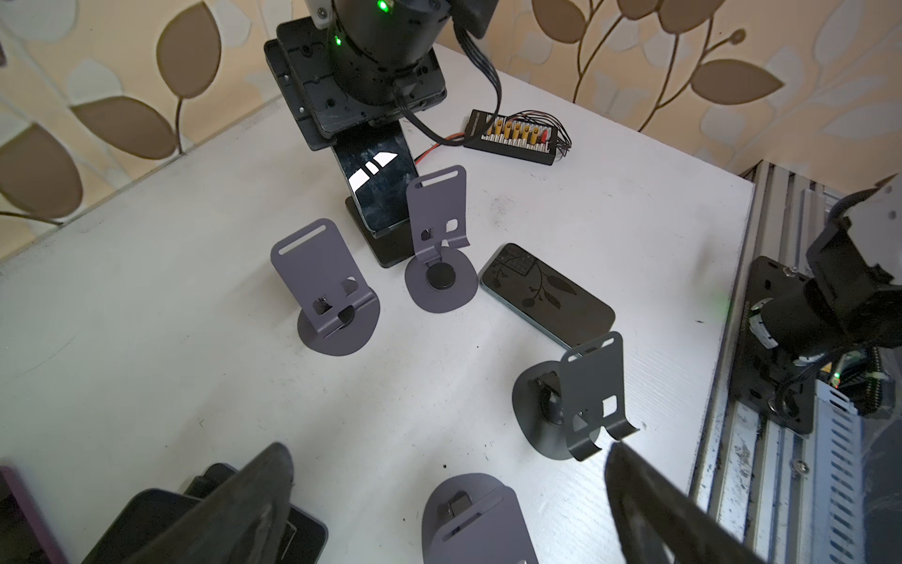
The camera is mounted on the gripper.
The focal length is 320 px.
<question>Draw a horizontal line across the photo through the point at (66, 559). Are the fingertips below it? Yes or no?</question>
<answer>No.</answer>
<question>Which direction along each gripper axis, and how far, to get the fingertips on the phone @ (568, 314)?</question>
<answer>132 mm right, then 101 mm down, then 234 mm forward.</answer>
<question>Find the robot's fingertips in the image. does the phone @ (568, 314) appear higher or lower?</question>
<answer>Higher.</answer>
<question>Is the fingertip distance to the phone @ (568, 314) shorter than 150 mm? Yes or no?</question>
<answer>no</answer>
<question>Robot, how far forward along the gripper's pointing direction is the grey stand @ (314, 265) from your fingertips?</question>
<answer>178 mm forward.</answer>
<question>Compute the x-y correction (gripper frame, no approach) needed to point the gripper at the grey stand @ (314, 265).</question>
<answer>113 mm left, then 21 mm down.</answer>
